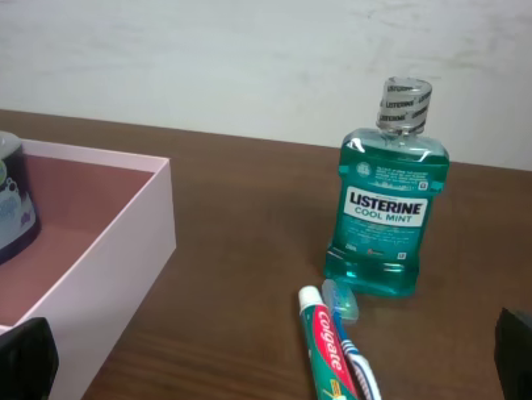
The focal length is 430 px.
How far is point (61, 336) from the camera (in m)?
0.233
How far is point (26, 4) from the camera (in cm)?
62.2
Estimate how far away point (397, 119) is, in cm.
28.4
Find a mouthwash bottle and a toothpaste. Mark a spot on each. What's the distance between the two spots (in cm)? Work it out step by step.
Mouthwash bottle: at (396, 161), depth ≈ 29.4 cm
Toothpaste: at (331, 375), depth ≈ 26.6 cm
Gap in the image plane ≈ 14.4 cm
Depth gap = 29.4 - 26.6 = 2.8 cm
Total distance = sqrt(gap in the image plane^2 + depth gap^2) = sqrt(14.4^2 + 2.8^2) = 14.7 cm
